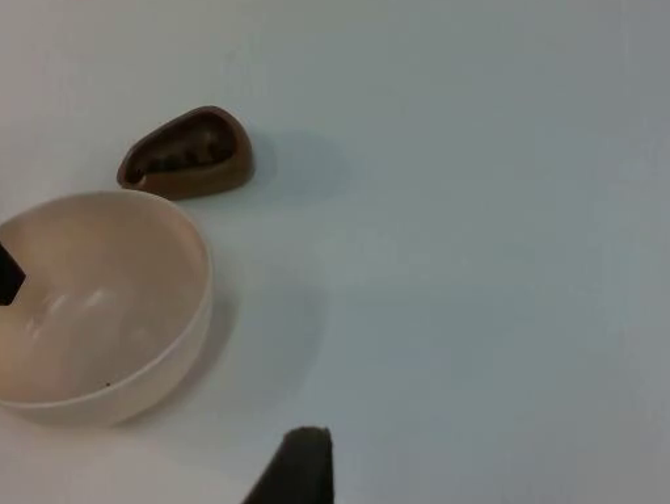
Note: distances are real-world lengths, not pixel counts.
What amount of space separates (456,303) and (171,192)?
0.215m

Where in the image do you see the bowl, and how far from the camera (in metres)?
(72, 309), 0.507 metres

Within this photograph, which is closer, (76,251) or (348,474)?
(348,474)

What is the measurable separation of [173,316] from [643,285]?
0.284m

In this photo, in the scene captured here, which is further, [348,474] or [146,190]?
[146,190]

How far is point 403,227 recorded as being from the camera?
0.525 metres

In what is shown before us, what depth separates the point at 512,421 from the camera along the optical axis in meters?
0.423

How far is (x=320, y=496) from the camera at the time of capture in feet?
0.314

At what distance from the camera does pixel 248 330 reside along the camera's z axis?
1.587ft

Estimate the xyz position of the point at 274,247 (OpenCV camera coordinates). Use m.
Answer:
(-0.040, -0.003, 0.527)

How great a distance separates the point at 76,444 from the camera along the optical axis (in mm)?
446

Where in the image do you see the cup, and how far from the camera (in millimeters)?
[186, 152], 571 millimeters

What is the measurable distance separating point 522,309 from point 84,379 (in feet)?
0.852

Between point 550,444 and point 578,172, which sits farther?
point 578,172

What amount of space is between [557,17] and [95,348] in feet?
1.476

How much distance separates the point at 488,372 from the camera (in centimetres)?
44.5

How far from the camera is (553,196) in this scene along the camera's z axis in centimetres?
52.9

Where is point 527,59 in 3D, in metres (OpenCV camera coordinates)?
(0.152, -0.152, 0.631)

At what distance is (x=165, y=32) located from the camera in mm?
711
